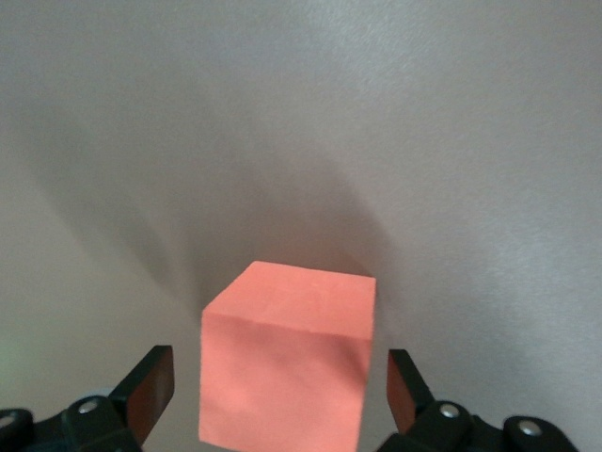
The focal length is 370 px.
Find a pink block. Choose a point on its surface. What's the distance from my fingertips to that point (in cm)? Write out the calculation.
Where the fingertips would meet: pixel (281, 368), depth ≈ 16.4 cm
Pink block: pixel (287, 331), depth ≈ 12.8 cm
Ahead = object depth - fingertip depth = 12.8 - 16.4 = -3.6 cm
Right of the fingertips ≈ 0.4 cm
Down from the fingertips ≈ -2.6 cm
Total distance = sqrt(ahead^2 + right^2 + down^2) = sqrt((-3.6)^2 + 0.4^2 + (-2.6)^2) = 4.5 cm
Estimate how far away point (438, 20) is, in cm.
14.9
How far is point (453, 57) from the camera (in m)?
0.151
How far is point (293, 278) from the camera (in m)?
0.171
